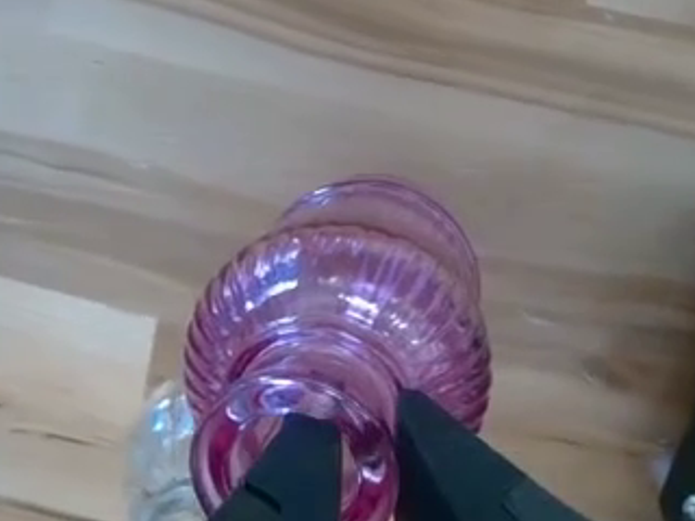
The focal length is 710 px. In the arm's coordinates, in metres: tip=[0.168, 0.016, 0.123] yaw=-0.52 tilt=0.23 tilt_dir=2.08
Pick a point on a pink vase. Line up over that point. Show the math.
Pink vase: at (339, 354)
Spot straight below the gripper: (365, 426)
Gap right in the picture ≈ -0.004 m
Gap up in the picture ≈ 0.011 m
Picture right, in the arm's axes = (cos(yaw), sin(yaw)) = (cos(-0.52), sin(-0.52)) = (0.868, -0.497)
Picture up, in the arm's axes = (-sin(yaw), cos(yaw)) = (0.497, 0.868)
Move = gap right × picture right + gap up × picture up = -0.004 × (0.868, -0.497) + 0.011 × (0.497, 0.868) = (0.002, 0.012) m
Goal = tip + move = (0.168, 0.016) + (0.002, 0.012) = (0.170, 0.028) m
Length of the move = √(0.002² + 0.012²) = 0.012 m
Lined up to begin with (within 0.02 m)? 0.012 < 0.02, so yes
